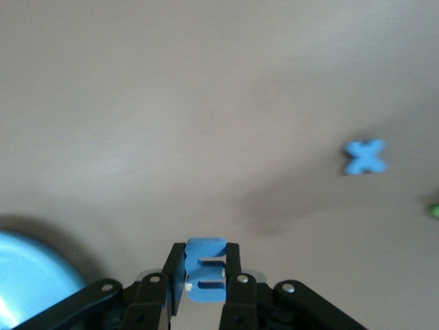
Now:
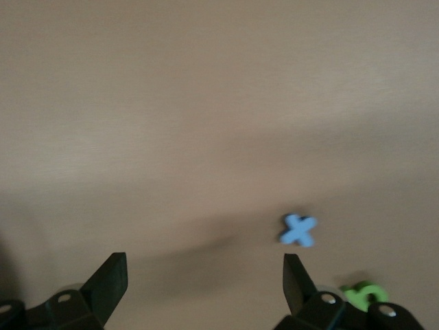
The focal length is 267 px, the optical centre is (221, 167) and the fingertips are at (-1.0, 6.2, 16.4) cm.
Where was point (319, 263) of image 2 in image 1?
[398, 186]
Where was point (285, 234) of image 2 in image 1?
[350, 164]
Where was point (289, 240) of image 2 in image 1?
[357, 169]
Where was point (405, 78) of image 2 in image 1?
out of view
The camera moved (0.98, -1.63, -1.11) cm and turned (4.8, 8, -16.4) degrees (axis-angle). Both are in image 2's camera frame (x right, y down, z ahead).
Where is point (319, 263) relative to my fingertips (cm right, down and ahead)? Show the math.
In image 1: (398, 186)
Lens distortion: small
Without the rotation = (398, 186) rotated by (-4.8, -8, 16.4) degrees = (337, 248)
Parallax in x = 337 − 319 = 18 px
Pixels from centre = 337 − 221 = 116 px
Depth = (focal length × move right − pixels from centre × move ahead) ÷ parallax = (267 × 0.98 − 116 × (-1.11)) ÷ 18 = (261.66 − (-128.76)) ÷ 18 = 390.42 ÷ 18 = 21.7 cm
Right of the camera = (x − centre x) × depth ÷ focal length = (319 − 221) × 21.7 ÷ 267 = 8.0 cm
Down from the camera = (y − centre y) × depth ÷ focal length = (263 − 167) × 21.7 ÷ 267 = 7.8 cm
Offset = (right, down, depth) − fingertips = (8.0, 7.8, 21.7) − (-1.0, 6.2, 16.4) = (9.0, 1.6, 5.3) cm
If I closed now, would that point be between the fingertips? no
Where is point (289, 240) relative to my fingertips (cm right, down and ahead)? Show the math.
In image 1: (357, 169)
Lens distortion: small
Without the rotation = (357, 169) rotated by (-4.8, -8, 16.4) degrees = (306, 222)
Parallax in y = 222 − 240 = -18 px
Pixels from centre = 222 − 167 = 55 px
Depth = (focal length × move down − pixels from centre × move ahead) ÷ parallax = (267 × (-1.63) − 55 × (-1.11)) ÷ (-18) = (-435.21 − (-61.05)) ÷ (-18) = -374.16 ÷ (-18) = 20.8 cm
Right of the camera = (x − centre x) × depth ÷ focal length = (289 − 221) × 20.8 ÷ 267 = 5.3 cm
Down from the camera = (y − centre y) × depth ÷ focal length = (240 − 167) × 20.8 ÷ 267 = 5.7 cm
Offset = (right, down, depth) − fingertips = (5.3, 5.7, 20.8) − (-1.0, 6.2, 16.4) = (6.3, -0.5, 4.4) cm
If I closed now, would that point be between the fingertips? no
